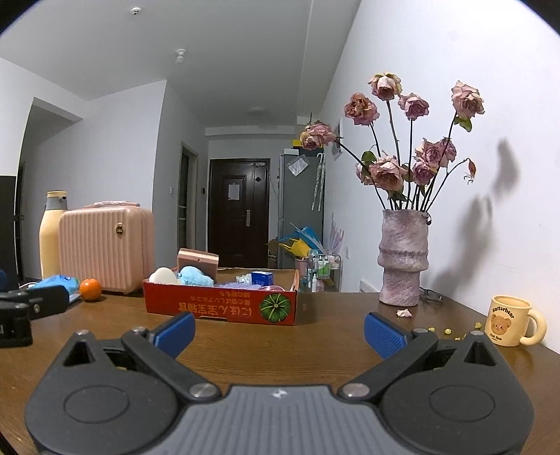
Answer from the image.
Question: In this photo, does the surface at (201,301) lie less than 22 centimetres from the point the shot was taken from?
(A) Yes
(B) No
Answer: B

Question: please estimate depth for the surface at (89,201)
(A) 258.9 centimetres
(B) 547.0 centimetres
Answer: A

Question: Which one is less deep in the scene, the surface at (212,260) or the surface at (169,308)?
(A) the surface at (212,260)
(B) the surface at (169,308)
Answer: B

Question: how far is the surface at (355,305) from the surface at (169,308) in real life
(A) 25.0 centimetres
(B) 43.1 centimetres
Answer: B

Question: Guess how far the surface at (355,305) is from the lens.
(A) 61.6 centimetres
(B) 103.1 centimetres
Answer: A

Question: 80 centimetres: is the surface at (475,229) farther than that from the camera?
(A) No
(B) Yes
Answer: A

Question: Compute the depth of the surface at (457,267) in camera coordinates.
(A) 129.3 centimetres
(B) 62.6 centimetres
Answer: B

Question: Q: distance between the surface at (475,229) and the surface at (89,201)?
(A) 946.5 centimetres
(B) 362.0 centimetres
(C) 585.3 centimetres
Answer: B

